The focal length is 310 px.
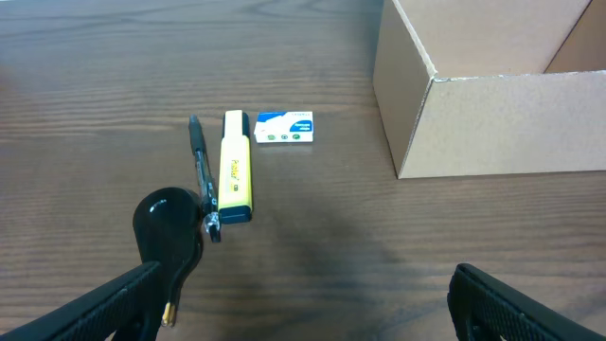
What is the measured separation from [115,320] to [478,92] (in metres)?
0.206

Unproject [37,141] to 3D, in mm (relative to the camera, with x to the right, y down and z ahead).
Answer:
(-264, -29, 298)

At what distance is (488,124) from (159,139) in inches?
10.98

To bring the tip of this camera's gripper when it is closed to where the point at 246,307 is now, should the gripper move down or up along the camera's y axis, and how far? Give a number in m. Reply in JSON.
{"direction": "down", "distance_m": 0.055}

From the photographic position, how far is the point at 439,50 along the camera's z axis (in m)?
0.307

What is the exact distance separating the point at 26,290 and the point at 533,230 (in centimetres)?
36.4

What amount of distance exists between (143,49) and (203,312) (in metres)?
0.351

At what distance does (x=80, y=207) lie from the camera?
0.250 metres

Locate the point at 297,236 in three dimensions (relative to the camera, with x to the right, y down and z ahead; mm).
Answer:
(-6, 49, 229)

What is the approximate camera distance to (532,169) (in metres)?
0.250

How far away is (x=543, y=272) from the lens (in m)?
0.207

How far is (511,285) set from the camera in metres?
0.202

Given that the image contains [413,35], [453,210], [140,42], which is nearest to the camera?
[413,35]

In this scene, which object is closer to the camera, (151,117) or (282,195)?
(282,195)

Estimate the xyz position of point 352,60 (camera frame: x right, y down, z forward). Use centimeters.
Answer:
(5.6, -13.3, 36.9)

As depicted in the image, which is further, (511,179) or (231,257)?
(511,179)

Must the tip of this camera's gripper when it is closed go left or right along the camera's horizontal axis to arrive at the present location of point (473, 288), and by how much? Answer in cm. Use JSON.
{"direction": "right", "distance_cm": 4.6}

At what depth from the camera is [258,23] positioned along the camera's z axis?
0.432 metres

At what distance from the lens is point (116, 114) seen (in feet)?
1.052

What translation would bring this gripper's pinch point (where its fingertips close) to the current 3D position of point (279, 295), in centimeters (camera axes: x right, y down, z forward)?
(-1.6, 4.9, 10.8)

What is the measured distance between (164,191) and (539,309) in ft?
0.763

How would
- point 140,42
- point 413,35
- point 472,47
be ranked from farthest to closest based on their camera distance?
point 140,42 > point 472,47 > point 413,35

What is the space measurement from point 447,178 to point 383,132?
7.2cm

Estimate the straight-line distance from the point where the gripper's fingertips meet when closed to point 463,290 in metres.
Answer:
0.047

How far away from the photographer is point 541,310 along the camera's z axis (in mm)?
65

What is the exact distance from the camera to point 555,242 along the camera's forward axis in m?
0.219

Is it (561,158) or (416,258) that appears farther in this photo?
(561,158)
